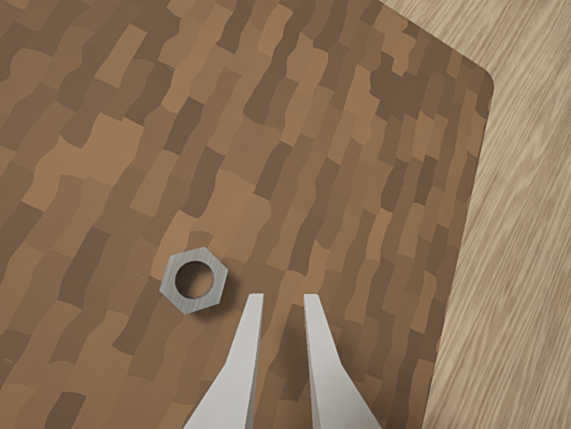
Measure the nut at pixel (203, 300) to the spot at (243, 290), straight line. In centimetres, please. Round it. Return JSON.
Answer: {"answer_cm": 3}
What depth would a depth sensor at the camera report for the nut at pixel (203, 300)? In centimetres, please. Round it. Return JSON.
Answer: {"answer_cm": 17}
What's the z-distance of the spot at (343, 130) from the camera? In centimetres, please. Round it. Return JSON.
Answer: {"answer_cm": 23}
